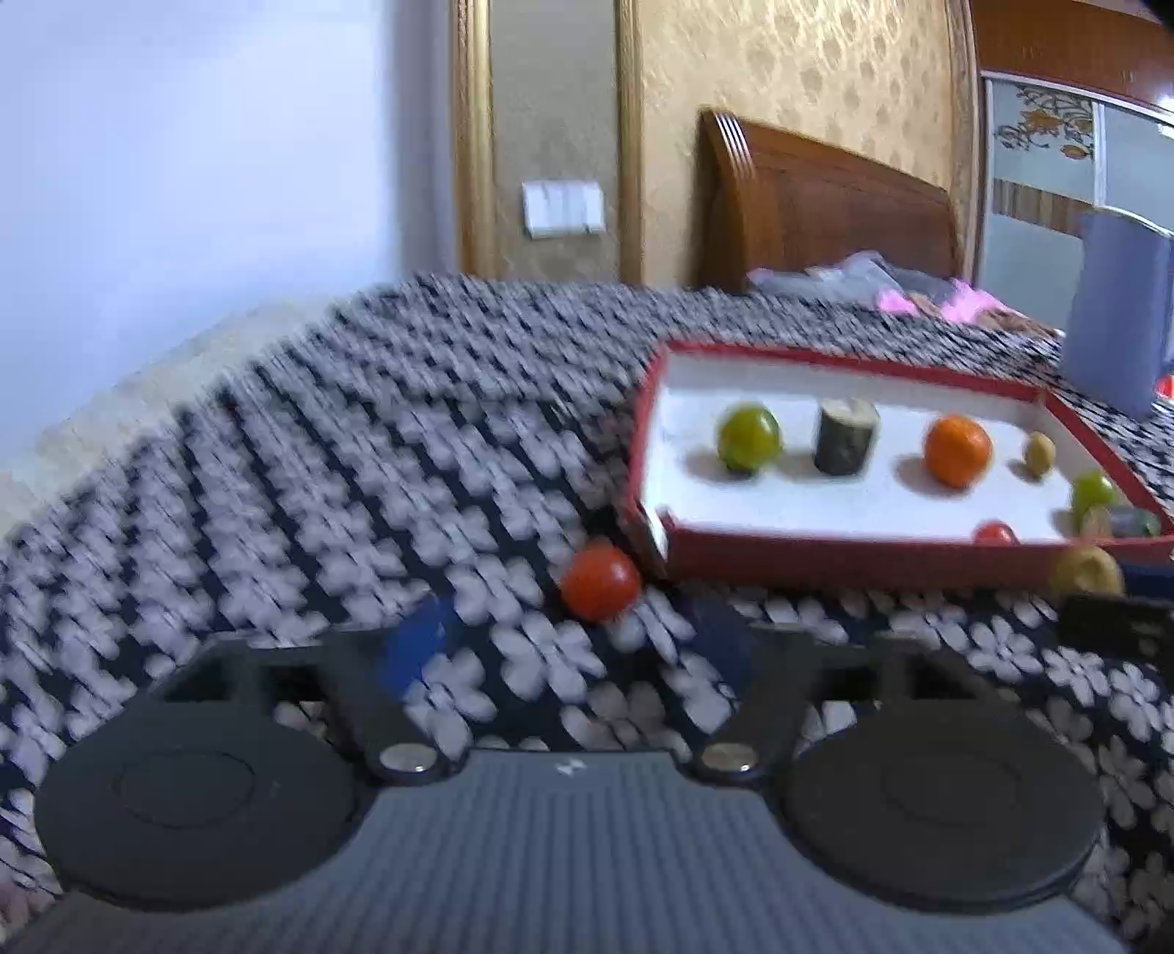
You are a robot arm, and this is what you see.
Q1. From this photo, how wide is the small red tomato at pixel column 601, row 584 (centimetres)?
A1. 3cm

